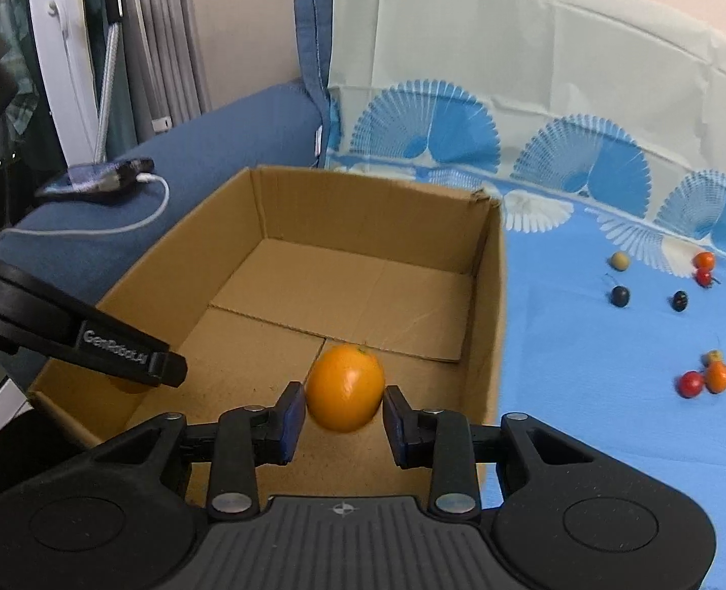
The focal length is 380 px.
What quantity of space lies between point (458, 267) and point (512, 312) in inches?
3.31

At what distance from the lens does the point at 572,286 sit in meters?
0.45

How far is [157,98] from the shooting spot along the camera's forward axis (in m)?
0.71

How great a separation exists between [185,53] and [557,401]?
1127 millimetres

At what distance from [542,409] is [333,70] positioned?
650 mm

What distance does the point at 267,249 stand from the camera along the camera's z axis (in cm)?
45.9

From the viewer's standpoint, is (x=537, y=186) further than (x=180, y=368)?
Yes

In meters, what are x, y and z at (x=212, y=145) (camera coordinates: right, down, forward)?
(-0.198, -0.201, 0.450)

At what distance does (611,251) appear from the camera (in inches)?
19.63

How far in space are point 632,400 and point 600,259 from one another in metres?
0.25

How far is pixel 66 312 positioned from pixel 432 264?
1.232ft

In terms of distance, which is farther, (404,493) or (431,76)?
(431,76)

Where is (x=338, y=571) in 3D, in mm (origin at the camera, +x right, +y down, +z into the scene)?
(-3, 37, 41)

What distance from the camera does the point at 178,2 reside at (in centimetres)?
70.6

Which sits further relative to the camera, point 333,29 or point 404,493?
point 333,29

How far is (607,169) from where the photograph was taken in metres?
0.55

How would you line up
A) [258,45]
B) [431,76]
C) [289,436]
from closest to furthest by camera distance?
[289,436] → [431,76] → [258,45]

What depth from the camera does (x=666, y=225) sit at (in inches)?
21.30

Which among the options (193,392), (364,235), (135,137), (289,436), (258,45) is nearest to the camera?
(289,436)

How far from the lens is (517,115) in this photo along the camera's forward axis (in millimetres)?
562

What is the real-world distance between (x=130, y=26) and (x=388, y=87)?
575 millimetres

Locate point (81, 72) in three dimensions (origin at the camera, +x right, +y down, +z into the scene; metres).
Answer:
(-0.765, -0.627, 0.696)

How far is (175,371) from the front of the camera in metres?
0.15
